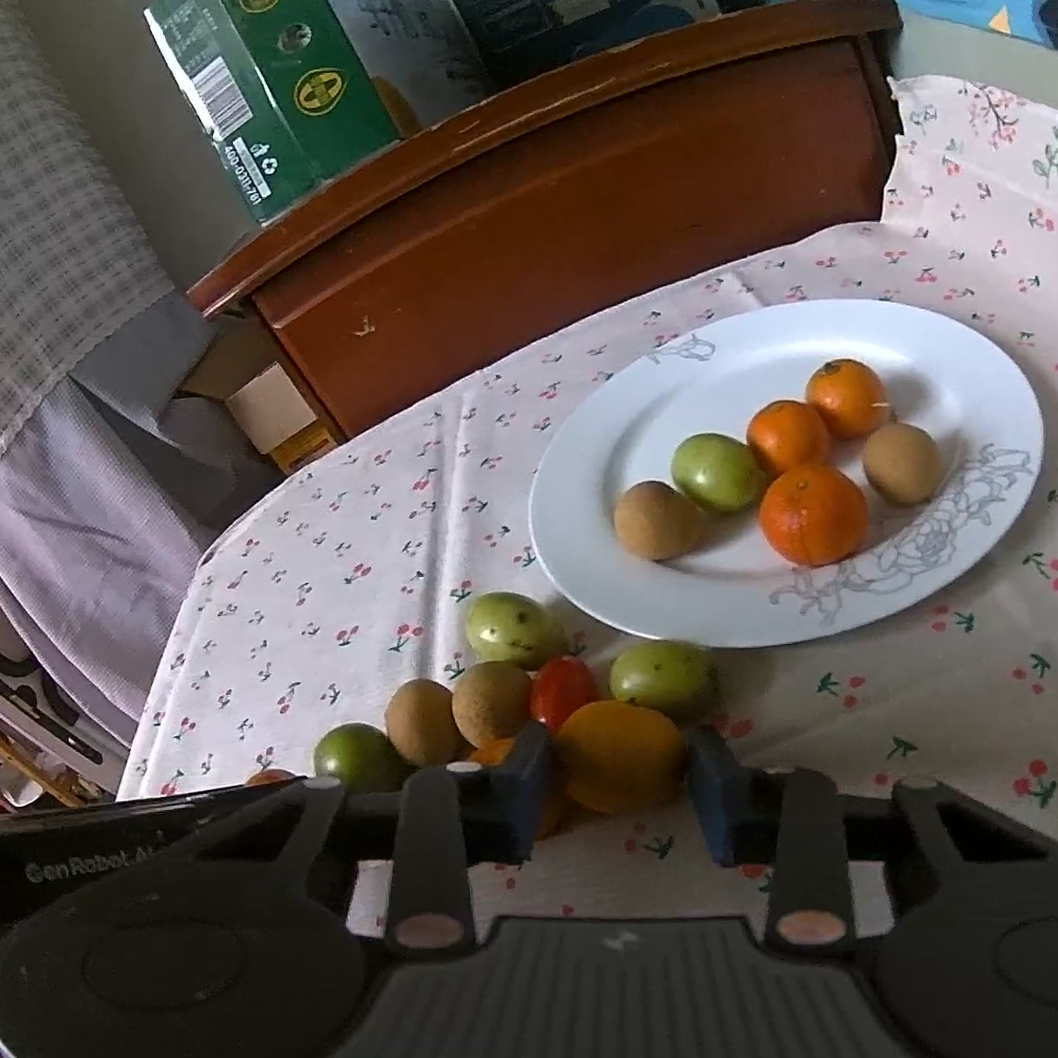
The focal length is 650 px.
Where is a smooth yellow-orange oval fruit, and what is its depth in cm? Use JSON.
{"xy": [621, 757], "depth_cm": 13.5}
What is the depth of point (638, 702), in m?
0.179
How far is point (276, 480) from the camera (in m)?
0.611
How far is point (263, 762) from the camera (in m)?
0.249
